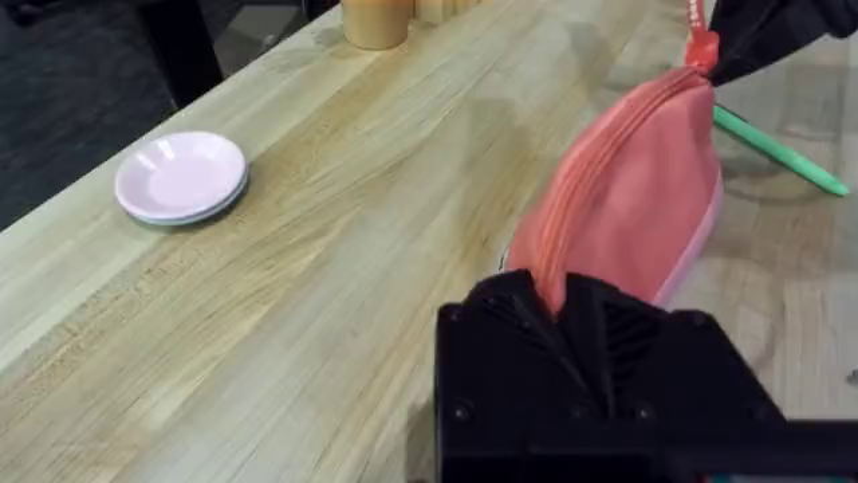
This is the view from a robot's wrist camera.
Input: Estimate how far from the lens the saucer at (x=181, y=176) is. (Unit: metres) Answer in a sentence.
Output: The estimated depth of the saucer at (x=181, y=176) from the camera is 0.325 m.
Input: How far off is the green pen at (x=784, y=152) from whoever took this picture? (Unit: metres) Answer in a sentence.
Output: Relative to the camera, the green pen at (x=784, y=152) sits at a depth of 0.354 m.
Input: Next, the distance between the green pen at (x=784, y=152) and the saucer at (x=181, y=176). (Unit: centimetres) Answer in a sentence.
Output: The direct distance between the green pen at (x=784, y=152) and the saucer at (x=181, y=176) works out to 42.5 cm.
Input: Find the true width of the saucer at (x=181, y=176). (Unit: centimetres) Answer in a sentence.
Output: The saucer at (x=181, y=176) measures 8.2 cm across.
